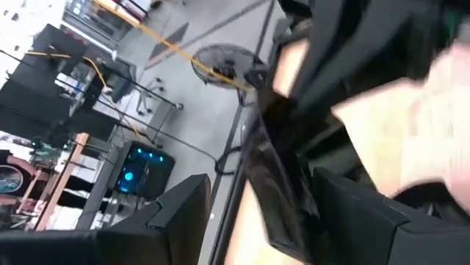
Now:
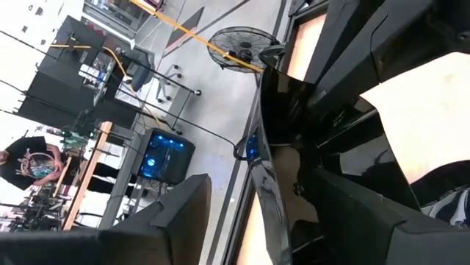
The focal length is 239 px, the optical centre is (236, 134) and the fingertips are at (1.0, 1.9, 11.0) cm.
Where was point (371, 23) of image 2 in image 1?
[340, 57]
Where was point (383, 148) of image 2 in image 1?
[353, 162]
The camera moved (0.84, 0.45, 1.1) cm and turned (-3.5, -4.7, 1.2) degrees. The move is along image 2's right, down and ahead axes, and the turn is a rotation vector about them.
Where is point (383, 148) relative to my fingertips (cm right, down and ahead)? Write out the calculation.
In image 1: (353, 162)
Lens distortion: small
Corrected for the turn = (353, 162) rotated by (3.5, 4.7, -1.2) degrees = (378, 145)
Disparity in x = 378 - 383 = -5 px, too small to triangulate
Estimated depth: about 12.0 cm
Right of the camera = (x - centre x) * depth / focal length = (383 - 236) * 12.0 / 239 = 7.4 cm
Down from the camera = (y - centre y) * depth / focal length = (148 - 134) * 12.0 / 239 = 0.7 cm
Offset = (right, down, depth) - fingertips = (7.4, 0.7, 12.0) - (1.0, 1.9, 11.0) = (6.4, -1.2, 1.0) cm
Would the fingertips close on that exact spot? no
